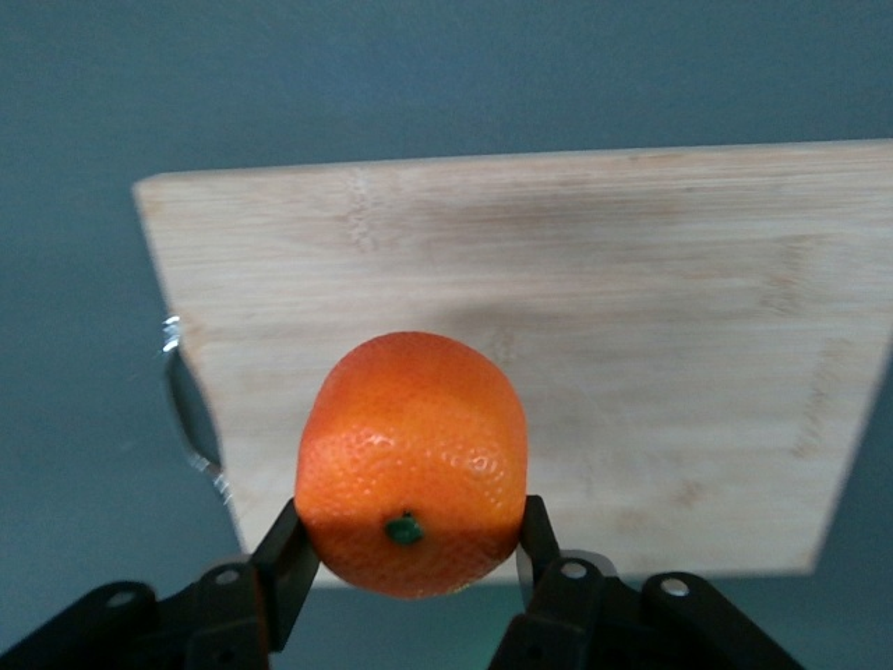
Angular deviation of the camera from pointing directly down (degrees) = 25
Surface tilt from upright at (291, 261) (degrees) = 90
